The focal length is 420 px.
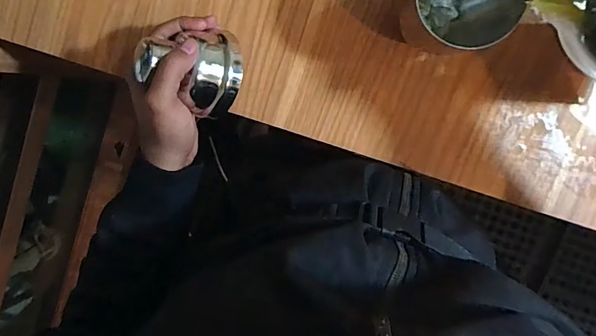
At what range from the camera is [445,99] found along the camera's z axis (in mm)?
451

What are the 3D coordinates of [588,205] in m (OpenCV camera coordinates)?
(0.289, 0.035, 0.475)

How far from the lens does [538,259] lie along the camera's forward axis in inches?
62.10

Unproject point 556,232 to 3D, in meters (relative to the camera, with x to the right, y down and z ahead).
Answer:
(0.847, 0.207, 1.559)

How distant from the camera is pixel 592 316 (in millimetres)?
1531

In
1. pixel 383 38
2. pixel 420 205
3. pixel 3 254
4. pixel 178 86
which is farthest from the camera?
pixel 3 254

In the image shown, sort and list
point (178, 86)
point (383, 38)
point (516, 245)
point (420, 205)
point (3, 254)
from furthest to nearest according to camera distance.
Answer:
point (516, 245)
point (3, 254)
point (383, 38)
point (420, 205)
point (178, 86)

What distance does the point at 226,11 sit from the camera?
423 millimetres

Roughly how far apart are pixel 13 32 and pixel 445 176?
1.587ft

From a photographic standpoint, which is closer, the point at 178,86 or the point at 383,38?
the point at 178,86

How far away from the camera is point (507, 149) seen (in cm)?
46.2

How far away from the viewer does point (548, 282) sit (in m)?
1.582

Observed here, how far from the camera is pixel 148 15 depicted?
0.420m

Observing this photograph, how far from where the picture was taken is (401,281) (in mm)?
307

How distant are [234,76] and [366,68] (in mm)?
151

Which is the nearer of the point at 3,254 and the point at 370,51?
the point at 370,51

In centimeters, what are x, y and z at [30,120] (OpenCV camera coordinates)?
(-41.1, -7.2, 60.2)

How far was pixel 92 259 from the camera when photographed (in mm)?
382

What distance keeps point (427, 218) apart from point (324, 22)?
21.3 centimetres

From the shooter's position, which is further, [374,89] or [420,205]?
[374,89]

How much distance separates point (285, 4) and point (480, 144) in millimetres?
245

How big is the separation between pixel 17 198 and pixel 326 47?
541 millimetres

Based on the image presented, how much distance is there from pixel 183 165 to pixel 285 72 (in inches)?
5.70
